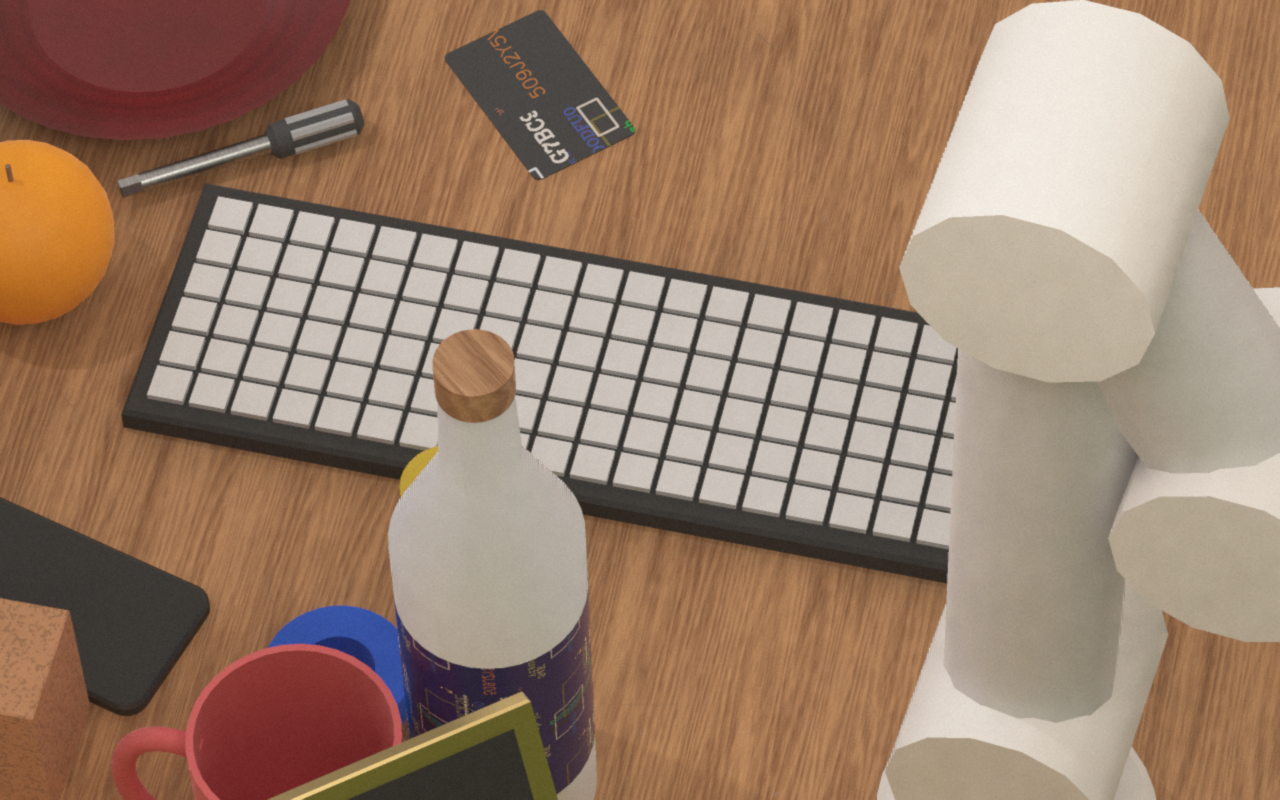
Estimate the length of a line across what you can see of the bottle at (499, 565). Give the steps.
Actual size ≈ 7.4 cm
Edge pixels: (391, 571), (586, 561)
Size in the image = √((586 - 391)² + (571 - 561)²) = 195 px
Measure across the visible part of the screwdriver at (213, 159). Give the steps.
Actual size ≈ 11.5 cm
Edge pixels: (119, 189), (361, 114)
Size in the image = √((361 - 119)² + (189 - 114)²) = 253 px
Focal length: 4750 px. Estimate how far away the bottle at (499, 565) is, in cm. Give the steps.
Distance = focal length × actual size / size in the image = 4750 × 7.4 / 195 = 180.3 cm
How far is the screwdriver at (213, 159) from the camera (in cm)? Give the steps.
Distance = focal length × actual size / size in the image = 4750 × 11.5 / 253 = 215.9 cm
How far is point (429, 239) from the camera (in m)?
2.116
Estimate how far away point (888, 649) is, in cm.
201.0
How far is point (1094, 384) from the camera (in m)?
1.626
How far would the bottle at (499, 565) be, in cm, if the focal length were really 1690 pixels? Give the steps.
Distance = focal length × actual size / size in the image = 1690 × 7.4 / 195 = 64.1 cm
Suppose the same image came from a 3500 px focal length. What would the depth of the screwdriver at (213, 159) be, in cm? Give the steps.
Distance = focal length × actual size / size in the image = 3500 × 11.5 / 253 = 159.1 cm
